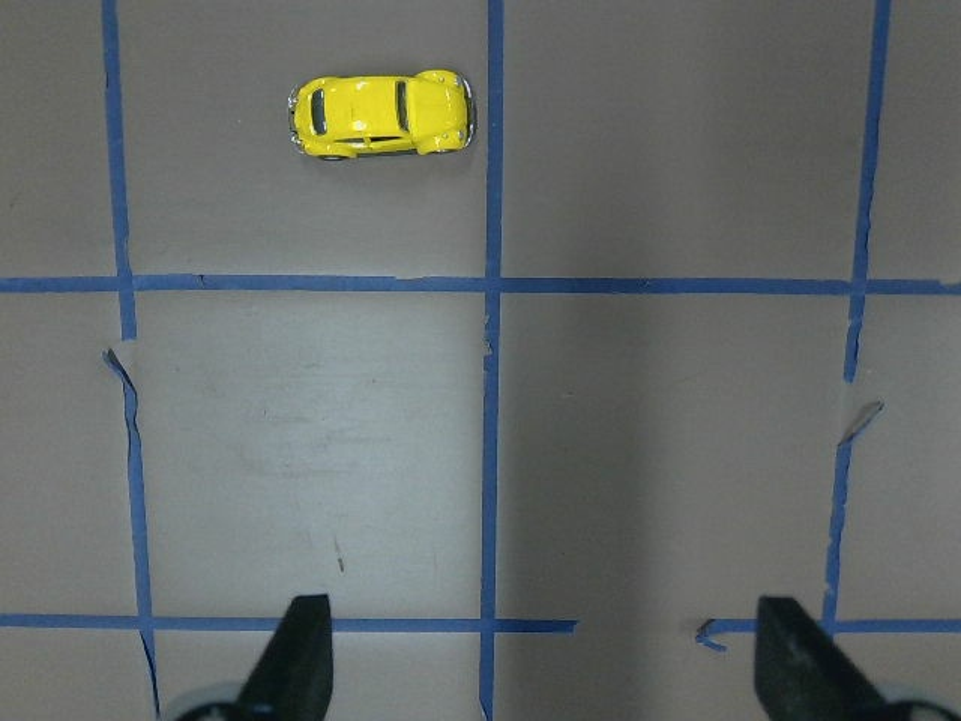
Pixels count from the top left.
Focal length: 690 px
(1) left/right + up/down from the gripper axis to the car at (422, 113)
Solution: Left 0.050 m; up 0.179 m.
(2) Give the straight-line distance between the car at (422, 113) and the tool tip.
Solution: Approximately 0.331 m.
